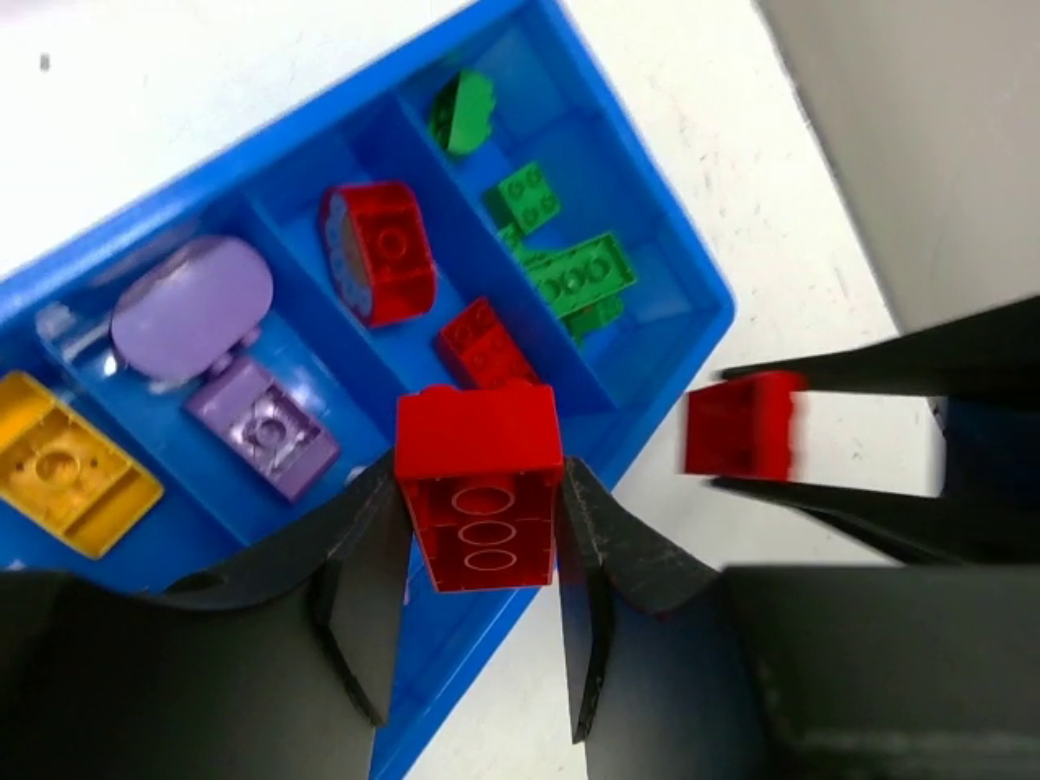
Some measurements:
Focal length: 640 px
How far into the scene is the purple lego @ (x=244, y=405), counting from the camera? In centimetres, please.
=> Around 25.7 cm.
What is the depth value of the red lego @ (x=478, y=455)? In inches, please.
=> Around 4.7 in.
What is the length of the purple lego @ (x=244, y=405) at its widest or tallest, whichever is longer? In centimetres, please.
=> Around 5.9 cm.
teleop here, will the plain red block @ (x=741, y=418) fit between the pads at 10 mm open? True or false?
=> False.
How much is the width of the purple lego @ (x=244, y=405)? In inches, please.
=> Around 1.2 in.
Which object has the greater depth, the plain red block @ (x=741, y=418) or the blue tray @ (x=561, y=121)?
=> The blue tray.
